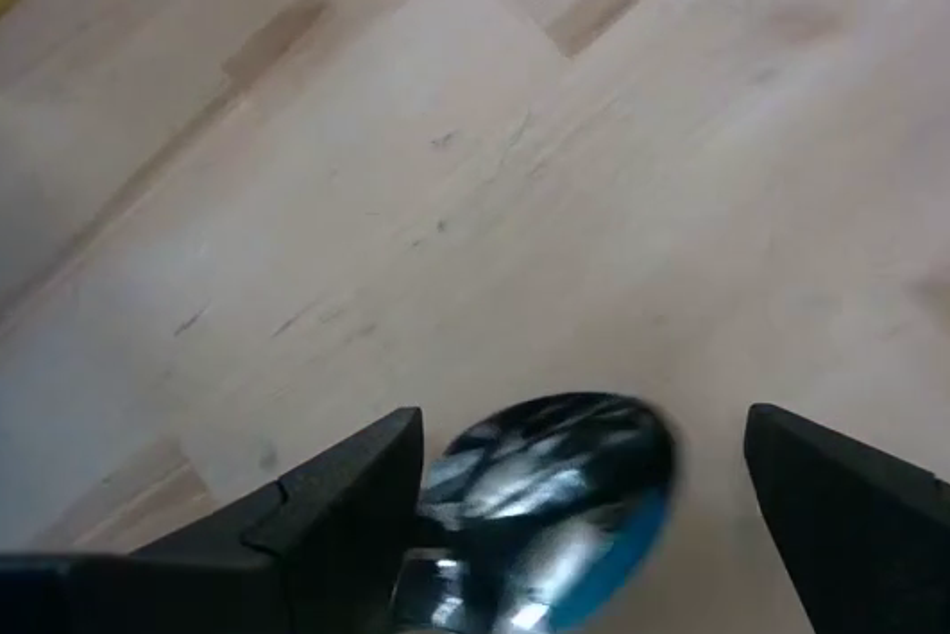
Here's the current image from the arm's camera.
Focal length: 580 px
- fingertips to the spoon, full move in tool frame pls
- 8 mm left / 5 mm down / 13 mm back
